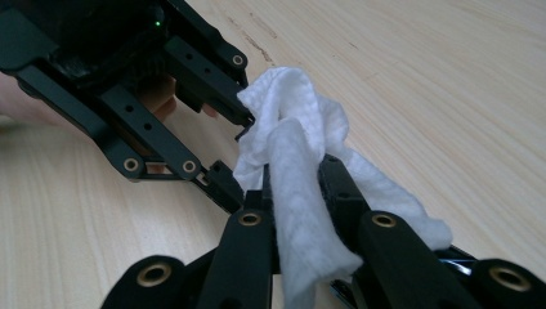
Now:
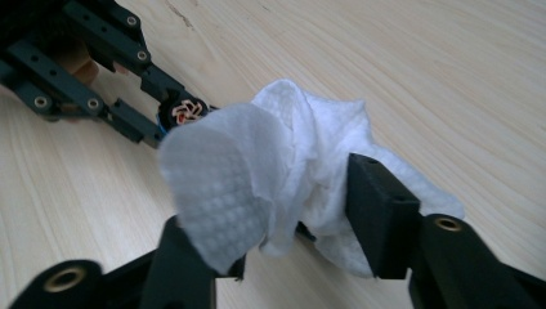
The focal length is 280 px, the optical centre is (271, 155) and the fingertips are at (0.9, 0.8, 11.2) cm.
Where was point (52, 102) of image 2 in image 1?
[143, 164]
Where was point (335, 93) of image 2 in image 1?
[447, 154]
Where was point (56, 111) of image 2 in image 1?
[144, 174]
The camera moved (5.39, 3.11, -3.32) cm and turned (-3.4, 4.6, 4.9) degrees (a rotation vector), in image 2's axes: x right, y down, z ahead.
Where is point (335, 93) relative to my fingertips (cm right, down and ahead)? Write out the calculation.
In image 1: (447, 154)
Lens distortion: small
Without the rotation = (447, 154) rotated by (3.4, -4.6, -4.9) degrees = (416, 124)
Disparity in x = 416 − 335 = 81 px
Pixels from centre = 416 − 271 = 145 px
Depth = (focal length × move right − pixels from centre × move ahead) ÷ disparity = (280 × 5.39 − 145 × (-3.32)) ÷ 81 = (1509.2 − (-481.4)) ÷ 81 = 1990.6 ÷ 81 = 24.6 cm
Right of the camera = (x − centre x) × depth ÷ focal length = (335 − 271) × 24.6 ÷ 280 = 5.6 cm
Down from the camera = (y − centre y) × depth ÷ focal length = (93 − 155) × 24.6 ÷ 280 = -5.4 cm
Offset = (right, down, depth) − fingertips = (5.6, -5.4, 24.6) − (0.9, 0.8, 11.2) = (4.7, -6.2, 13.4) cm
Would the fingertips close on that exact spot? no
